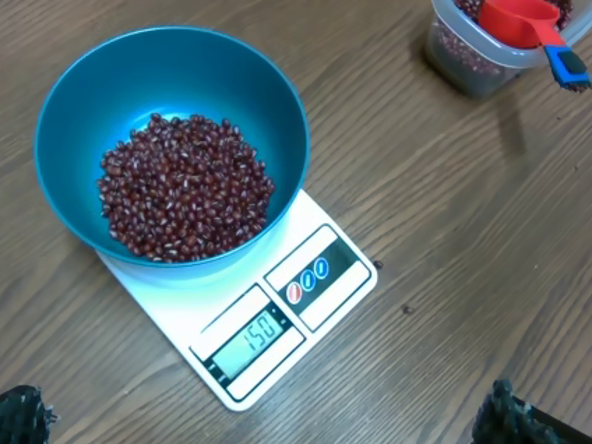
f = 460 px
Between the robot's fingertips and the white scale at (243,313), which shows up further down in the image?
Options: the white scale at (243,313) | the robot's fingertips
the robot's fingertips
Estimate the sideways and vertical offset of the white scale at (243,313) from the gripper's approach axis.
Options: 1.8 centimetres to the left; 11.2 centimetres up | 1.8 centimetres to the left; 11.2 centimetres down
1.8 centimetres to the left; 11.2 centimetres down
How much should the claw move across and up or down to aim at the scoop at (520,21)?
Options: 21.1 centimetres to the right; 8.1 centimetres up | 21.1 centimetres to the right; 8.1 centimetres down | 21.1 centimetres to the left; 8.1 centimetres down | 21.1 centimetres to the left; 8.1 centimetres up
21.1 centimetres to the right; 8.1 centimetres up
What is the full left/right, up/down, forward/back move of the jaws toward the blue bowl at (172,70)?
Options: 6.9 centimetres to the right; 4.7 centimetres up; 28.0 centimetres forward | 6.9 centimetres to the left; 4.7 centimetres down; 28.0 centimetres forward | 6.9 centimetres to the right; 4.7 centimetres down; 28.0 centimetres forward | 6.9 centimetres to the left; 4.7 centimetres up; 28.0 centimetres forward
6.9 centimetres to the left; 4.7 centimetres up; 28.0 centimetres forward
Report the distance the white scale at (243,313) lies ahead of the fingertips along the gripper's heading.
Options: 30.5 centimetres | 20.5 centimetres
20.5 centimetres
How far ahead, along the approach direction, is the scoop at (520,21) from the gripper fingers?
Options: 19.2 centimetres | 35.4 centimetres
35.4 centimetres
